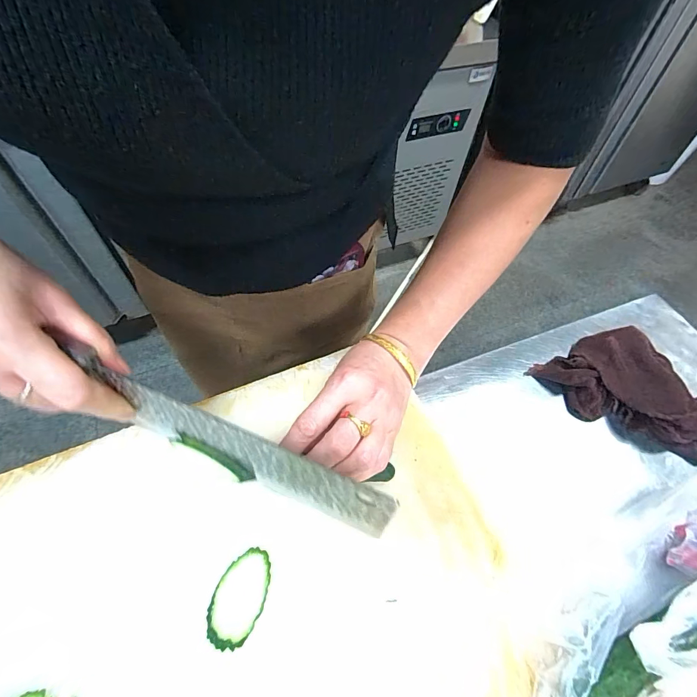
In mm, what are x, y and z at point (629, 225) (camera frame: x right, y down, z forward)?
(1315, -576, 1753)

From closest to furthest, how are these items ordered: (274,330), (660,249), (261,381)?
(261,381) → (274,330) → (660,249)

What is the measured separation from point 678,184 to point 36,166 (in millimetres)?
2571

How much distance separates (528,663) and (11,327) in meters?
0.354

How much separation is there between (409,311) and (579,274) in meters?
1.551

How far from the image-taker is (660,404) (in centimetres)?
33.3

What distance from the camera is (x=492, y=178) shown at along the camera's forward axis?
30.4cm

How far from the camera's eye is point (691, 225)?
1772mm

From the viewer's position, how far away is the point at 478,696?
235 millimetres

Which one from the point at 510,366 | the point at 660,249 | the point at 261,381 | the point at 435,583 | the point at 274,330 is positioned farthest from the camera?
the point at 660,249

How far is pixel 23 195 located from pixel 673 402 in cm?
108.9

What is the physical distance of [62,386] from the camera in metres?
0.190

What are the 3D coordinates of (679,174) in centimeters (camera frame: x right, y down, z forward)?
(166.3, -87.4, 188.6)

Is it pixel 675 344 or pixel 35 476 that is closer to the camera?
pixel 35 476

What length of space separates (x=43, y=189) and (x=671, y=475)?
1117 mm

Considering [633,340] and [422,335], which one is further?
[633,340]

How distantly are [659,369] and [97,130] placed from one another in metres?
0.493

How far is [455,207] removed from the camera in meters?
0.322

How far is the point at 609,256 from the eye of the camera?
161.7 centimetres

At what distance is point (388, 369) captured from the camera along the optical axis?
289 millimetres

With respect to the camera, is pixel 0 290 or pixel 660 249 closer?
pixel 0 290

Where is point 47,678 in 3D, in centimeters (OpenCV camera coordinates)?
(-17.9, 19.6, 22.3)

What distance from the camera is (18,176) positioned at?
74.2cm
